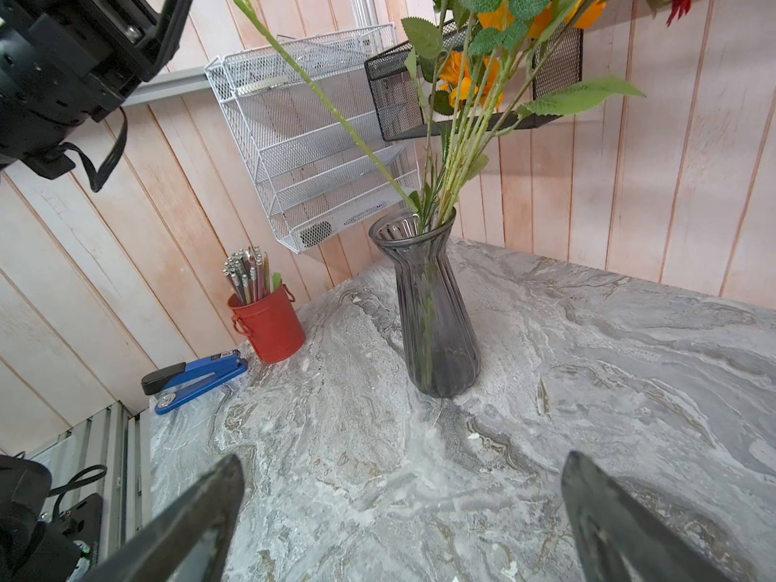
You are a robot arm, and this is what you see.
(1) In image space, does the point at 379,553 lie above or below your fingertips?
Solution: In the picture, the point at 379,553 is below the fingertips.
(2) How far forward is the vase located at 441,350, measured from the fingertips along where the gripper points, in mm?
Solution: About 254 mm along the axis.
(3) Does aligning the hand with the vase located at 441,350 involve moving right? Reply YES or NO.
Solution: YES
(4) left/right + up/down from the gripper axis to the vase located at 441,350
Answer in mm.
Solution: The gripper should go 40 mm right and 149 mm down.
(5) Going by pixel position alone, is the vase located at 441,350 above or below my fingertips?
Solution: The vase located at 441,350 appears above the fingertips in the image.
